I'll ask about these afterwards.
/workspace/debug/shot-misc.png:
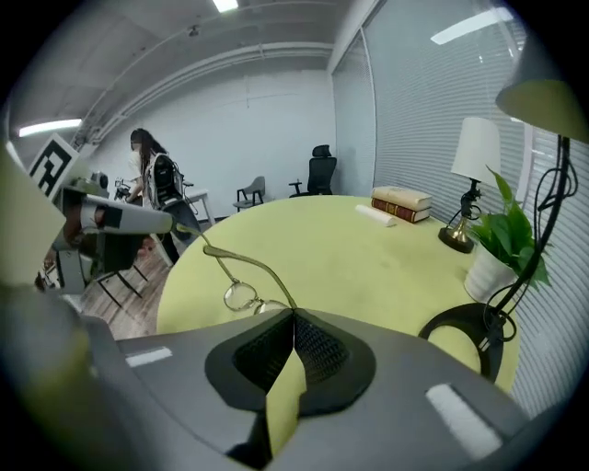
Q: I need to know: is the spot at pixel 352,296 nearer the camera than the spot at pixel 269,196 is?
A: yep
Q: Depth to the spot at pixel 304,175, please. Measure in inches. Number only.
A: 92.0
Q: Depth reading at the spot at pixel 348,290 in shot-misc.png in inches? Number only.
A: 8.6
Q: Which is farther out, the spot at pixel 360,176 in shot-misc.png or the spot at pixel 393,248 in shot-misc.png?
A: spot at pixel 360,176 in shot-misc.png
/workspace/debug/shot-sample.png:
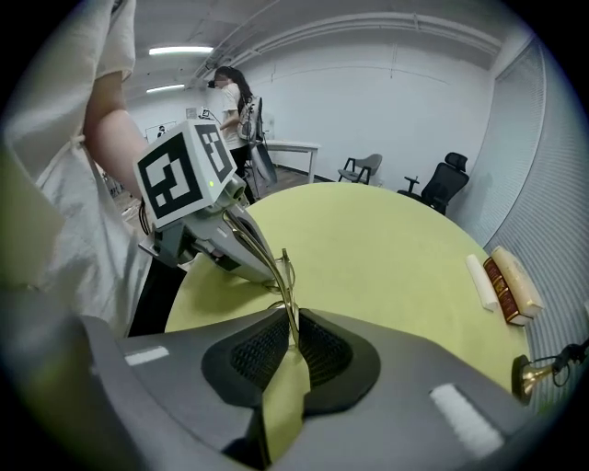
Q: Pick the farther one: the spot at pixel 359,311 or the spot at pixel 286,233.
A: spot at pixel 286,233
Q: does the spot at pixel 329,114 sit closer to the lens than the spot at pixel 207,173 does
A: nope
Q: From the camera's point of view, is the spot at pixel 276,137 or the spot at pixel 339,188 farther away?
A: spot at pixel 276,137
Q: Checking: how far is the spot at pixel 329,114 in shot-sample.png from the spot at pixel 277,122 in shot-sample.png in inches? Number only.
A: 52.6
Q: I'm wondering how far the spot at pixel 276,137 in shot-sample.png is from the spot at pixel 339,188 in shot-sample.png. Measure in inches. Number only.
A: 129.6
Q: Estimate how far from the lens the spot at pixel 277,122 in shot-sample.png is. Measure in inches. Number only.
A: 104.4
